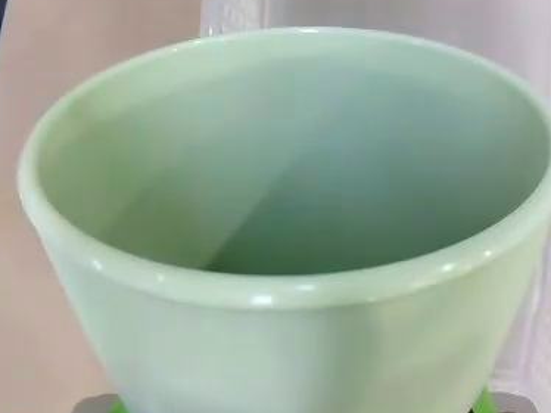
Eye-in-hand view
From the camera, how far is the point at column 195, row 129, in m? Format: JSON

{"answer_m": 0.114}

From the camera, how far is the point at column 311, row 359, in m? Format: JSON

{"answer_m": 0.058}

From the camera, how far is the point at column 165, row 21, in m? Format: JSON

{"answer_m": 0.339}

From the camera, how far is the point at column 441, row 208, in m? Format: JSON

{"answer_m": 0.109}

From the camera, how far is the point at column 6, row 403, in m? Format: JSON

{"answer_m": 0.368}

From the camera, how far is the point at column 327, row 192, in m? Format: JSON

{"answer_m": 0.125}

